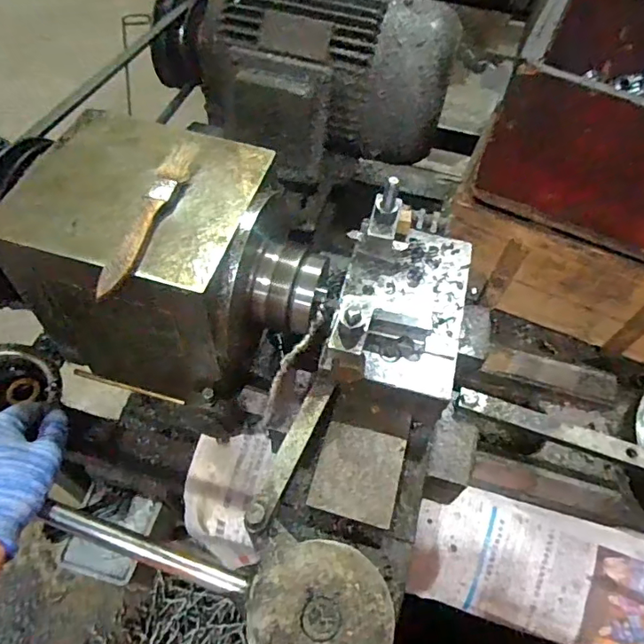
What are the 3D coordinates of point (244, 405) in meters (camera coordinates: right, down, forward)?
(-0.075, 0.081, 0.496)

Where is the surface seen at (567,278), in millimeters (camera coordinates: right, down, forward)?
(296, -53, 619)

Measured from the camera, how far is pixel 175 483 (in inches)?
23.84

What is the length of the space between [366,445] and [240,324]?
5.80 inches

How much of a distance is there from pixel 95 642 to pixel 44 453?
94.1cm

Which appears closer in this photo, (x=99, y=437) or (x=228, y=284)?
(x=228, y=284)

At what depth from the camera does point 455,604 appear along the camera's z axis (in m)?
0.520

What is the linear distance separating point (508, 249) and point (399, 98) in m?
0.220

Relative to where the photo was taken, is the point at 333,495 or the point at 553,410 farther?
the point at 553,410

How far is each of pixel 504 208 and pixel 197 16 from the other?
1.539ft

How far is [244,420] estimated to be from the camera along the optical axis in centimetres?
50.0

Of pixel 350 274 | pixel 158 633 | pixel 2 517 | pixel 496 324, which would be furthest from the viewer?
pixel 158 633

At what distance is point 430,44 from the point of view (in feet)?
1.902

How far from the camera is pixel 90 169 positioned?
409 mm

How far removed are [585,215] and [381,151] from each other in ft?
0.831

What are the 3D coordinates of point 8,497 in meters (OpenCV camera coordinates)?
(-0.229, 0.128, 0.375)

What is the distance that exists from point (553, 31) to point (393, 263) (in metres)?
0.277

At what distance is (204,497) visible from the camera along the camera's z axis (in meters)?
0.573

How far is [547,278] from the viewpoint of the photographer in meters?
0.633

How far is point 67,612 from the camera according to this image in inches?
44.40

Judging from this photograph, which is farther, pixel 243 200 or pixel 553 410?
pixel 553 410

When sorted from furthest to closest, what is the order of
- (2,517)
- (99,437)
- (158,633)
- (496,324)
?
(158,633)
(496,324)
(99,437)
(2,517)

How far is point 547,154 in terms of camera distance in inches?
20.36
